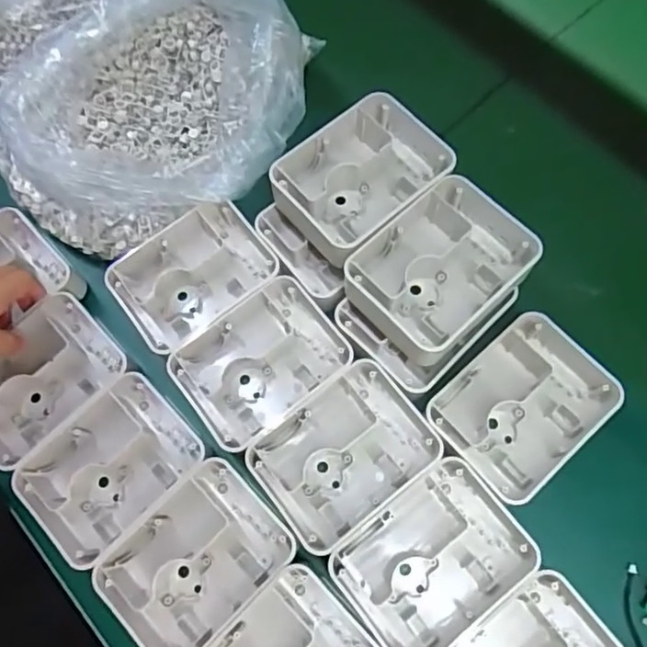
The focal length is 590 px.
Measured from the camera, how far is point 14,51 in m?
0.558

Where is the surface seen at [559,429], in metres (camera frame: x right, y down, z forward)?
(0.188, 0.085, 0.473)

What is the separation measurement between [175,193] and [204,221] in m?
0.038

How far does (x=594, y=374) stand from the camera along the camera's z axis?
47.4cm

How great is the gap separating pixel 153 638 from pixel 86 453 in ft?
0.501

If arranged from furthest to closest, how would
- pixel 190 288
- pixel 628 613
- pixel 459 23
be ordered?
pixel 459 23, pixel 190 288, pixel 628 613

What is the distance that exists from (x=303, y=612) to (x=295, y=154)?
14.17 inches

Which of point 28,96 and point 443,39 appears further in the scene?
point 443,39

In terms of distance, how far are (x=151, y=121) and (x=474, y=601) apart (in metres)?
0.505

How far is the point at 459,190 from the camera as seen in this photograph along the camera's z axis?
0.465 m

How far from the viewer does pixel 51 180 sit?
19.98 inches

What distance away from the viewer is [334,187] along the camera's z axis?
1.607ft

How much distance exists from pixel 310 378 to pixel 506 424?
0.164m

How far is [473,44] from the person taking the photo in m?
0.608

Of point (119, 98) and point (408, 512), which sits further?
point (119, 98)

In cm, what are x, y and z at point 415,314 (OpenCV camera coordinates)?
(7.3, -0.7, 46.5)

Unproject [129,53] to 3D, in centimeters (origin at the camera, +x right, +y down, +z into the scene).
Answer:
(-18.8, -26.1, 57.3)

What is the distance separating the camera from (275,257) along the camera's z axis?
0.494 metres

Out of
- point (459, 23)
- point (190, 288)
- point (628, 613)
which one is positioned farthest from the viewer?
point (459, 23)

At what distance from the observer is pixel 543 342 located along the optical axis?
48.5 centimetres

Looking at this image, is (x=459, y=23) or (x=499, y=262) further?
(x=459, y=23)

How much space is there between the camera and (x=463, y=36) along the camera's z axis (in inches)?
24.23

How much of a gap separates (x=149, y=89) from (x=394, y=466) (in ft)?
1.402
